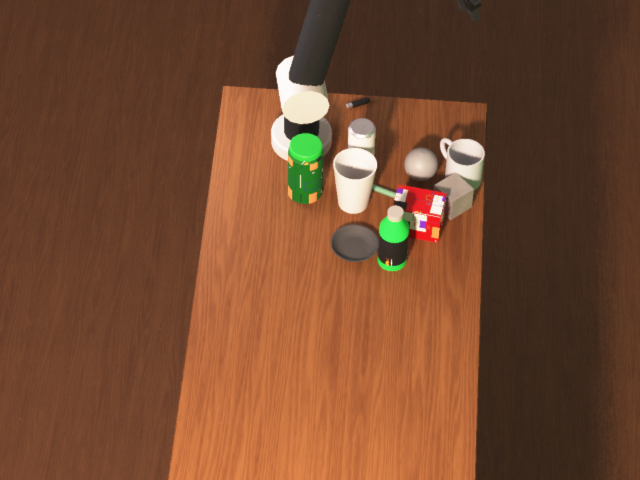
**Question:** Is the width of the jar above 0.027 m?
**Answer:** Yes

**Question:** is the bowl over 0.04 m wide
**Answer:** Yes

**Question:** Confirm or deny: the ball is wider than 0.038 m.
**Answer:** Yes

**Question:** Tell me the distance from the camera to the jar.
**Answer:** Approximately 4.15 m

